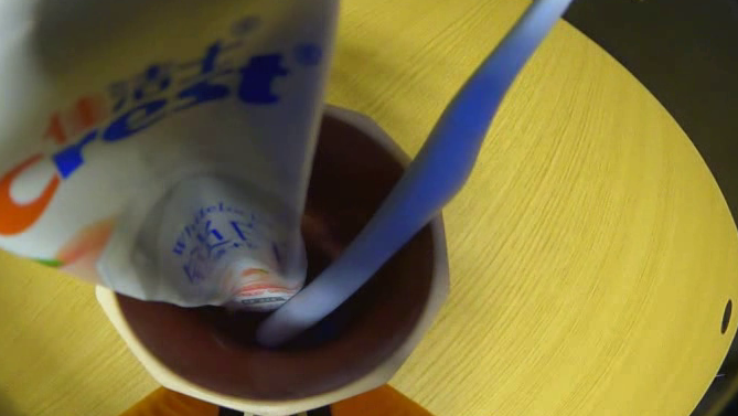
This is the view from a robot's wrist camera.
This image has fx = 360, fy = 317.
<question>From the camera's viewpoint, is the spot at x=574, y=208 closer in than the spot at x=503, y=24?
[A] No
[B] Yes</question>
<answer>B</answer>
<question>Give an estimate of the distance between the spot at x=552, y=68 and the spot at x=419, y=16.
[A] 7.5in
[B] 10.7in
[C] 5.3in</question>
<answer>C</answer>
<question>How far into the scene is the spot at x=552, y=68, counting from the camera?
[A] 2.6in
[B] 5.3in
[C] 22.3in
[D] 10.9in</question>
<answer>D</answer>
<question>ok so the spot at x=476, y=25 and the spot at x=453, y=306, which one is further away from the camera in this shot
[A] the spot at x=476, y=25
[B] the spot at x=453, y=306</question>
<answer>A</answer>
